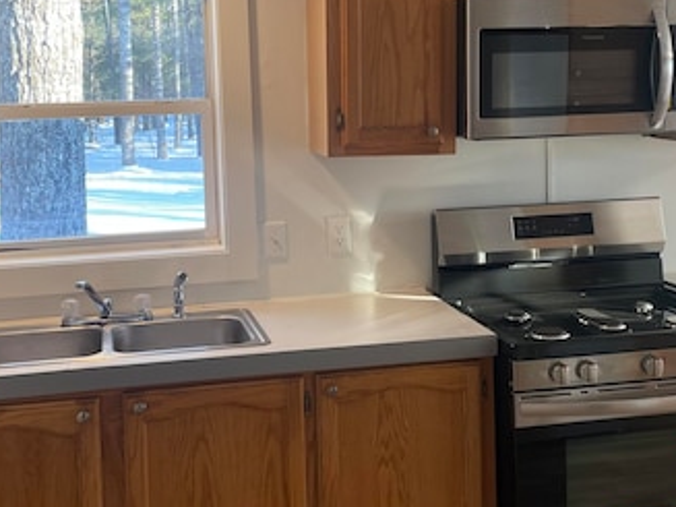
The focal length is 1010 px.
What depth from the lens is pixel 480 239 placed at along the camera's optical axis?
3.12m

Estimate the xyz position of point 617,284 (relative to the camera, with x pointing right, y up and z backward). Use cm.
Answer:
(89, -10, -321)

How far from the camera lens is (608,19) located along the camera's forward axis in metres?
2.76

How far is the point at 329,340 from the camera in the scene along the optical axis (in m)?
2.57

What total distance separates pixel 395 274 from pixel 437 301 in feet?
0.67

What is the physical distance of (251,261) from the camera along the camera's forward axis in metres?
3.05

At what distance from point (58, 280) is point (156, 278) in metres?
0.28

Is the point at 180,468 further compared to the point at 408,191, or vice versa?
the point at 408,191

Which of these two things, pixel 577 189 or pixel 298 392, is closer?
pixel 298 392

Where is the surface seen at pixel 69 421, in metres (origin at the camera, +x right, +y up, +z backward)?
(-0.63, -0.39, -2.39)

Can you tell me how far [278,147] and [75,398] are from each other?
3.32 ft

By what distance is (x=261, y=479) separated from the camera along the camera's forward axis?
2.52 metres

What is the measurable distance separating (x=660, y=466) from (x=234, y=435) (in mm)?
1092

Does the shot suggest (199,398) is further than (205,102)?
No

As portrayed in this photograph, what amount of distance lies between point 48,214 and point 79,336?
425 millimetres

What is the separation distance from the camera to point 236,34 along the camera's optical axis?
2.94 m

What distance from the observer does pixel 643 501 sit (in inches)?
103

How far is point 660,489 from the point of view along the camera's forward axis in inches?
103

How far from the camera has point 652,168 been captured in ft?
10.8

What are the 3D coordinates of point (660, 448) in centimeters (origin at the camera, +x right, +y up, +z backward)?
(83, -50, -262)

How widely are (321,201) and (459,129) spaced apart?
1.70 ft
